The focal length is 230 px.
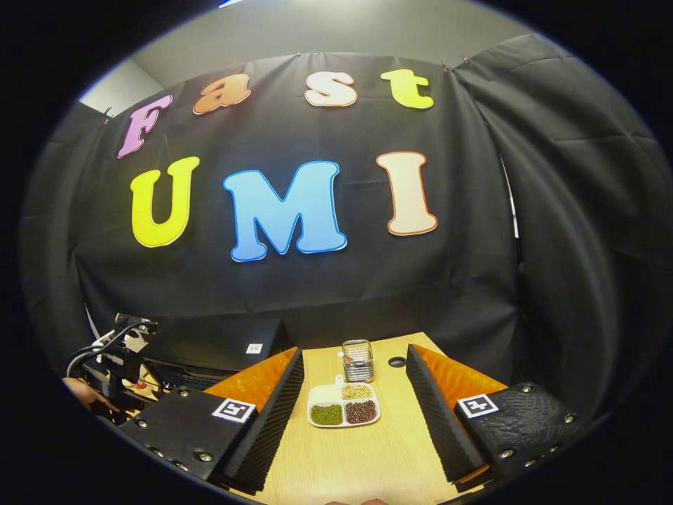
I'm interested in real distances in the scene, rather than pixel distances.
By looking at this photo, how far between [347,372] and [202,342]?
36.7 centimetres

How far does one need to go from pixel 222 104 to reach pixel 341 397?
1.092 metres

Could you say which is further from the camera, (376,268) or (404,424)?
(376,268)

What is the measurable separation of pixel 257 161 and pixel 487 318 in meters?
1.022

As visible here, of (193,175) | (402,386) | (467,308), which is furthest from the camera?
(467,308)

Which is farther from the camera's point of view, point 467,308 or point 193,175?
point 467,308

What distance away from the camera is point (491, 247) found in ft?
2.219

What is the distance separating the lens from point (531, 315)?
595 millimetres

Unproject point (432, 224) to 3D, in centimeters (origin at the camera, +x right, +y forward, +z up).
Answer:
(31.4, 68.9, 10.8)

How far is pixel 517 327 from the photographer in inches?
26.15

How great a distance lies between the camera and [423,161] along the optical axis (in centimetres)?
67.6

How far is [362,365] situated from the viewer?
50.3 centimetres

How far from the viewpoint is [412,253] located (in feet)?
2.266

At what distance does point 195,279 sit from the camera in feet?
2.026

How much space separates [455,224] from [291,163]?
1.935 feet

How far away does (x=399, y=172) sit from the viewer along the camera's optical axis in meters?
0.669

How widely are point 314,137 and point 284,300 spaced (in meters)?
0.590

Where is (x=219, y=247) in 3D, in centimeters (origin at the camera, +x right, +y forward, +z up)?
(-35.9, 62.1, 2.0)

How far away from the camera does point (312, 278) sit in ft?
2.177

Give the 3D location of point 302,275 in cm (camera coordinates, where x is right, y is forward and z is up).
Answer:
(-10.1, 66.0, -7.6)

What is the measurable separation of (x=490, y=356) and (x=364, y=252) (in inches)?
28.59

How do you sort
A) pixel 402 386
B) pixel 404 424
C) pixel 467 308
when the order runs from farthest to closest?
pixel 467 308 > pixel 402 386 > pixel 404 424
